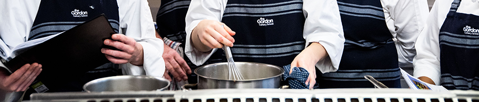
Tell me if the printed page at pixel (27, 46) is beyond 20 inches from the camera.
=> yes
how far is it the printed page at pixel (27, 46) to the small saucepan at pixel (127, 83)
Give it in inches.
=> 11.9 inches
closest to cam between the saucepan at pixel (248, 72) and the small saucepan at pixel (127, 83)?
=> the small saucepan
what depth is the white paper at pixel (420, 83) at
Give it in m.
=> 1.111 meters
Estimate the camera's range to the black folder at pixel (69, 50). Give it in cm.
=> 113.6 centimeters
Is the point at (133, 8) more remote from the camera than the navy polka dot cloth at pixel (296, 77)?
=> yes
